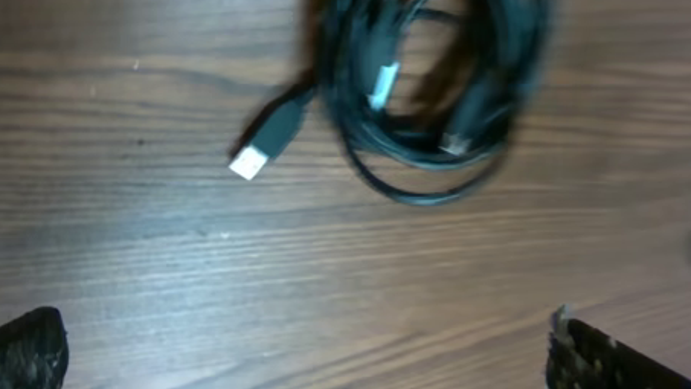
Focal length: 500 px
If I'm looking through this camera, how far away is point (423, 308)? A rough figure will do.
12 inches or so.
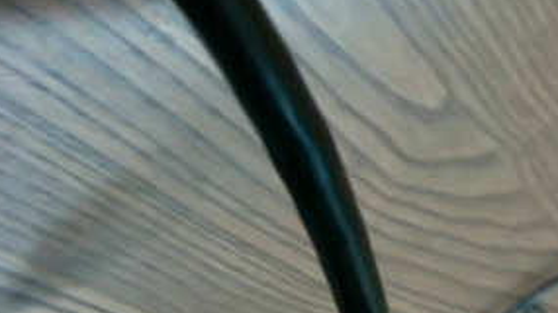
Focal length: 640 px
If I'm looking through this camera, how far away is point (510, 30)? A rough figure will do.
8 inches or so.
